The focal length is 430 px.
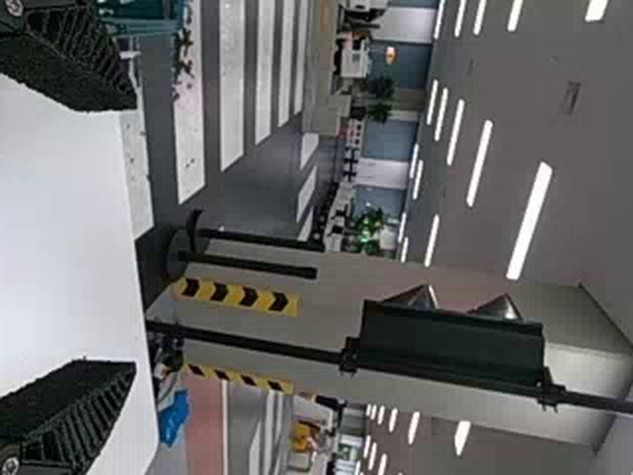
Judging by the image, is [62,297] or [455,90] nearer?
[62,297]

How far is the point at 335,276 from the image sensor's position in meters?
2.989

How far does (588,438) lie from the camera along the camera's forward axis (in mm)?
2621

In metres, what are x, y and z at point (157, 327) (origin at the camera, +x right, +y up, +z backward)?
(-0.687, -0.388, -1.817)

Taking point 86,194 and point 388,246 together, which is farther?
point 388,246

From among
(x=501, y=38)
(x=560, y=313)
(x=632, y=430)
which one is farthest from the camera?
(x=501, y=38)

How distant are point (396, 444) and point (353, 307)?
8358mm

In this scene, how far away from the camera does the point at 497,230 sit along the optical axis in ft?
16.670

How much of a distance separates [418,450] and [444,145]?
602.2cm

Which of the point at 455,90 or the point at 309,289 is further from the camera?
the point at 455,90

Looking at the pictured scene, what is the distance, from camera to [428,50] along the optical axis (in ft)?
44.190

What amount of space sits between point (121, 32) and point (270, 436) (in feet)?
25.133

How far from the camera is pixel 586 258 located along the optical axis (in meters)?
3.083

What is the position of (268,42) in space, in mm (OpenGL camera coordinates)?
(-460, 1838, -4001)

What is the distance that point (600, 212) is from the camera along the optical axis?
2.981 metres

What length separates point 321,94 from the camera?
6.895 metres

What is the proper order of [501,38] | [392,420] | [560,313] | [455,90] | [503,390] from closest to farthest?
[503,390] < [560,313] < [501,38] < [455,90] < [392,420]

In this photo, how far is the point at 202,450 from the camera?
3681 millimetres

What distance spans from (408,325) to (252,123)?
8.917 ft

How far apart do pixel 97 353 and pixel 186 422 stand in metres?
2.919

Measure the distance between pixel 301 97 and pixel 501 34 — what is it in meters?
2.931

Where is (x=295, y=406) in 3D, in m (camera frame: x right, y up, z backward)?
(-0.449, -3.566, -9.023)

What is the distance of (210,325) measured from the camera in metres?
2.767
